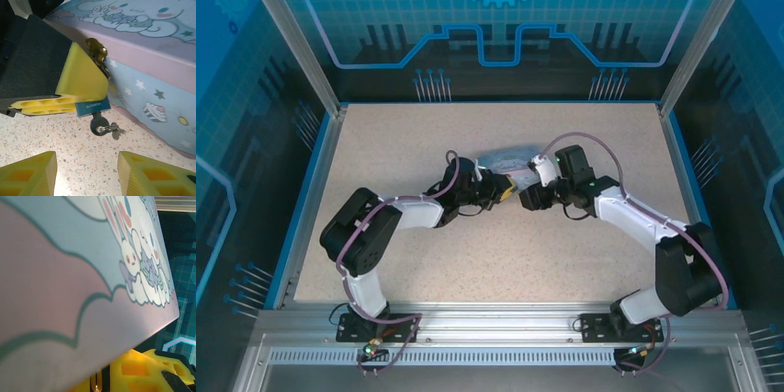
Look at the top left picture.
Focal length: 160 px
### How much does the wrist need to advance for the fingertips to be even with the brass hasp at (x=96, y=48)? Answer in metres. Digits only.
0.05

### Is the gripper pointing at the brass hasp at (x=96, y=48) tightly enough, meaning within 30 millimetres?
no

